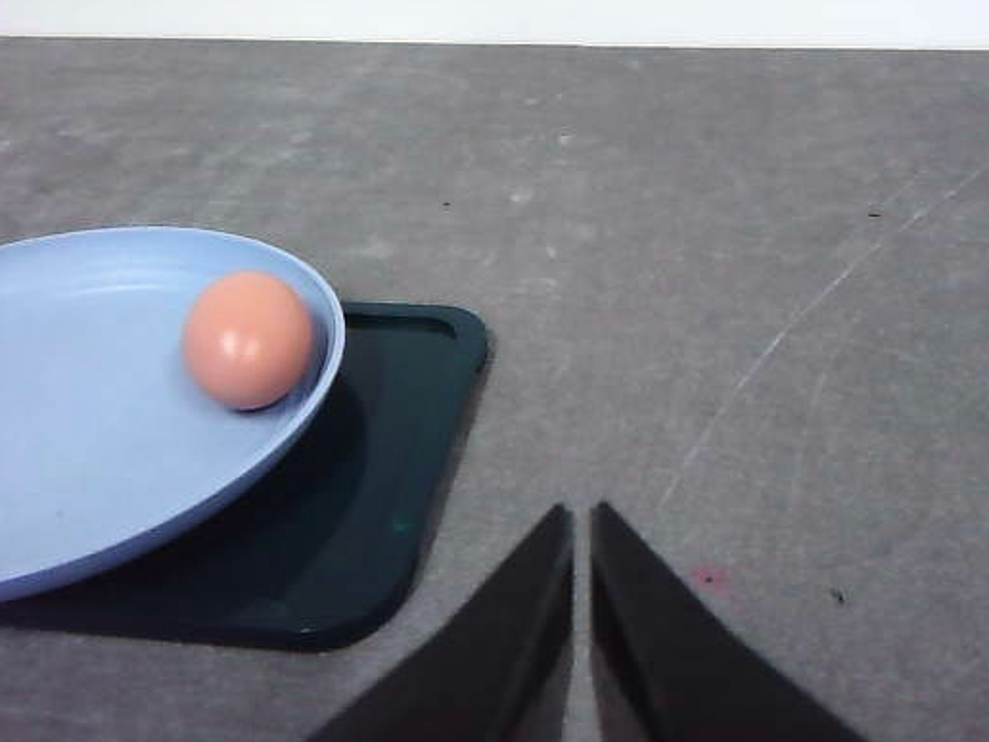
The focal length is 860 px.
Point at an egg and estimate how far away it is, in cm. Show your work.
Position in the image: (248, 334)
Edges: (200, 386), (294, 293)
Apparent size = √((294 - 200)² + (386 - 293)²) = 132 px
Real size ≈ 4.4 cm
Depth = focal length · real size / apparent size = 860 · 4.4 / 132 = 28.7 cm
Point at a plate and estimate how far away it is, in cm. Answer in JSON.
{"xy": [91, 449], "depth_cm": 29.6}
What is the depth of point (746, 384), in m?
0.335
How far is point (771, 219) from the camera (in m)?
0.448
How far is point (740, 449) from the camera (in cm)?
30.4
